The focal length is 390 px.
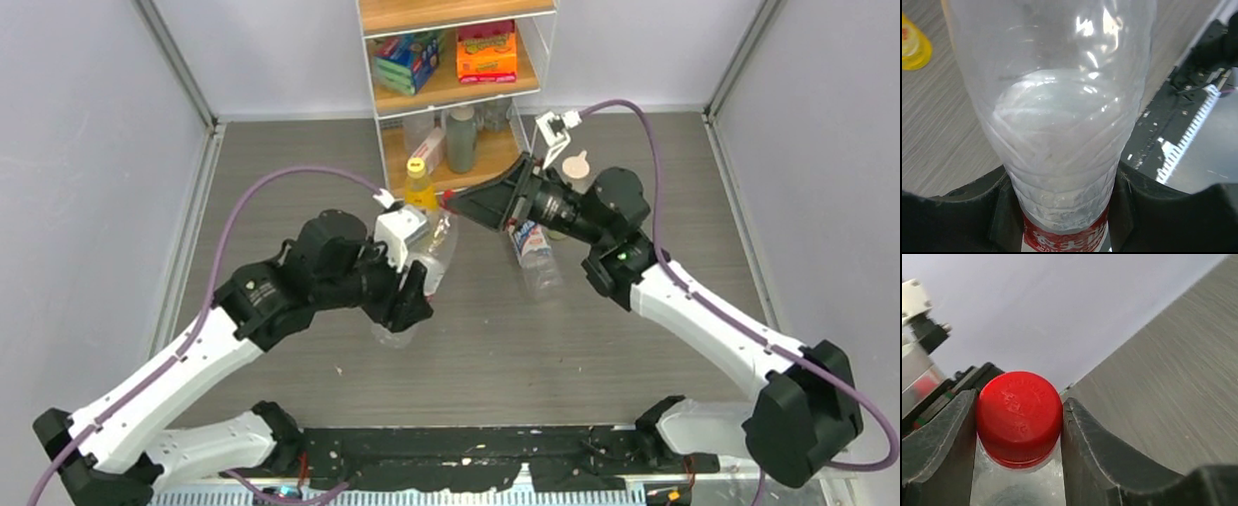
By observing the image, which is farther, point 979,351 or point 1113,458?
point 979,351

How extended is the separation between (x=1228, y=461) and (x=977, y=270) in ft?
1.66

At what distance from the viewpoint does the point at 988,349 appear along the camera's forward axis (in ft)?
2.56

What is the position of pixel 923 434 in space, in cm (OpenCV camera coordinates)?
(-3.7, 1.4, 9.6)

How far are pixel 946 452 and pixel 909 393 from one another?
9.7 cm

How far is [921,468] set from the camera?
0.245 ft

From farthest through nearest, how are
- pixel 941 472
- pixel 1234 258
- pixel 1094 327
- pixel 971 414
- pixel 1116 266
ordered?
1. pixel 1094 327
2. pixel 1116 266
3. pixel 1234 258
4. pixel 971 414
5. pixel 941 472

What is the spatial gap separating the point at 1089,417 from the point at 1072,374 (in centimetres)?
73.9

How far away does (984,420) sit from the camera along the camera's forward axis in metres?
0.13

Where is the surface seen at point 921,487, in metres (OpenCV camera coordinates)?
(-0.026, 0.019, 0.067)

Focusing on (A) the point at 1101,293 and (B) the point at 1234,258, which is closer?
(B) the point at 1234,258

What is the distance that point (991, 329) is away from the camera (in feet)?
2.49

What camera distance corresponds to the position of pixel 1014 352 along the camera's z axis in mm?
797

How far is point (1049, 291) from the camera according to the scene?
742 mm

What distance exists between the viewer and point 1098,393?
71.4cm

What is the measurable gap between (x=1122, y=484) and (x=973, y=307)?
0.71 metres

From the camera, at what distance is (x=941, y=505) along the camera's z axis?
8.3cm

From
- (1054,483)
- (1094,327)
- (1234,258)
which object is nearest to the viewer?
(1054,483)

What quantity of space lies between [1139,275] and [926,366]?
653 mm

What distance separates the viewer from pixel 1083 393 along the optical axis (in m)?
0.75

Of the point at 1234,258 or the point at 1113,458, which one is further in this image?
the point at 1234,258

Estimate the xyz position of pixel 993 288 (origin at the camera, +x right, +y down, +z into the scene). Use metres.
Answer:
(-0.146, -0.173, 0.716)

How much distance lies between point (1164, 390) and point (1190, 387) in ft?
0.14
